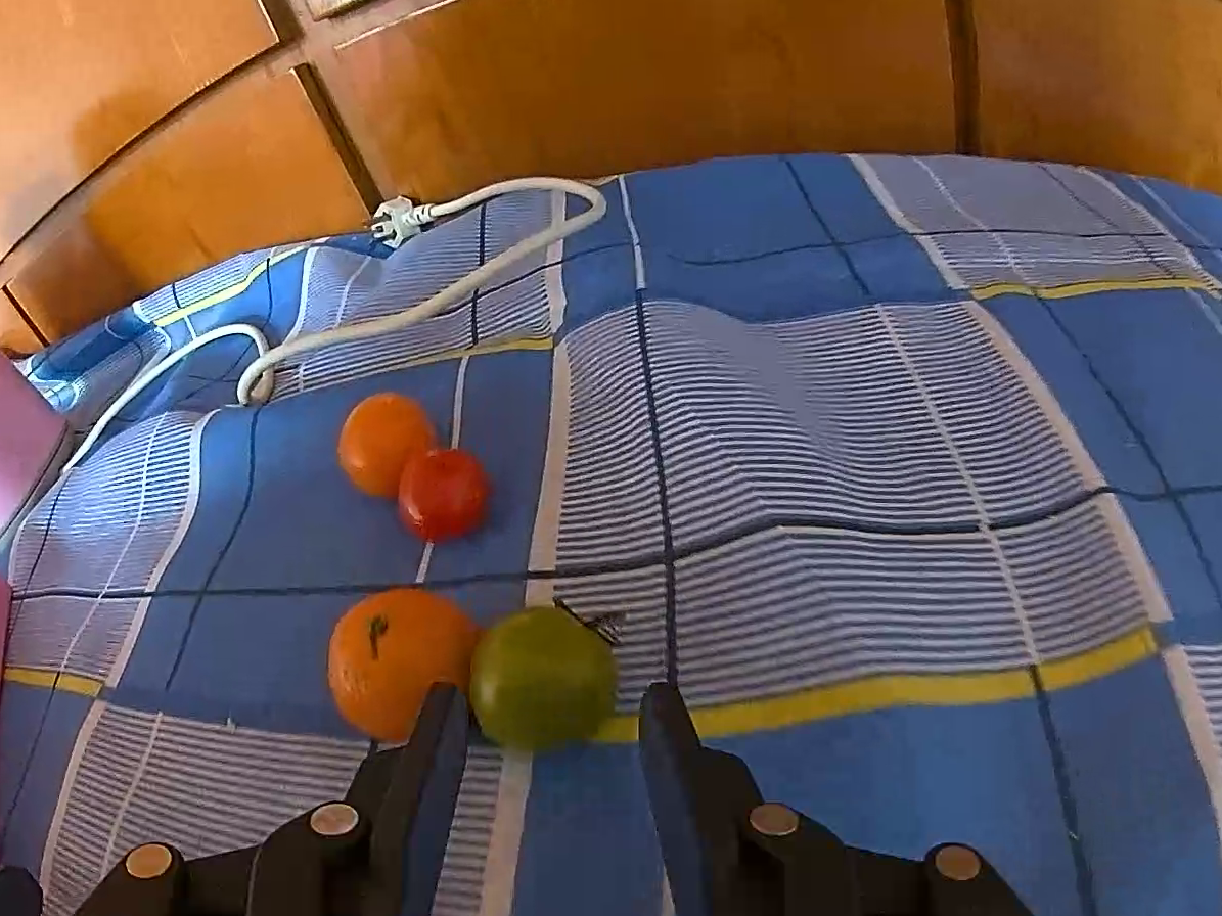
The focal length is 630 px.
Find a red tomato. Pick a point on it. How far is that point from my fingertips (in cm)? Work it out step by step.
Where the fingertips would meet: pixel (556, 705), depth: about 12.9 cm
Red tomato: pixel (443, 485), depth: about 18.7 cm
Ahead = object depth - fingertip depth = 18.7 - 12.9 = 5.8 cm
Right of the fingertips: about -3.4 cm
Down from the fingertips: about -5.1 cm
Straight-line distance = sqrt(ahead^2 + right^2 + down^2) = sqrt(5.8^2 + (-3.4)^2 + (-5.1)^2) = 8.4 cm
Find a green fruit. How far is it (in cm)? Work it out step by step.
Location: (545, 678)
Opposite edges: (470, 678), (616, 678)
Size in pixels = 616 - 470 = 146 px
Physical size: about 3.2 cm
Depth = focal length * physical size / size in pixels = 630 * 3.2 / 146 = 13.8 cm
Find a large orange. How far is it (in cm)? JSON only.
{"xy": [403, 641], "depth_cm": 14.1}
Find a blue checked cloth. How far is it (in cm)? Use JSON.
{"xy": [977, 485], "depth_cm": 14.9}
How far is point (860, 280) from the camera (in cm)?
21.6
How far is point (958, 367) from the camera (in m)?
0.176
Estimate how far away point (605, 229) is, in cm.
26.6
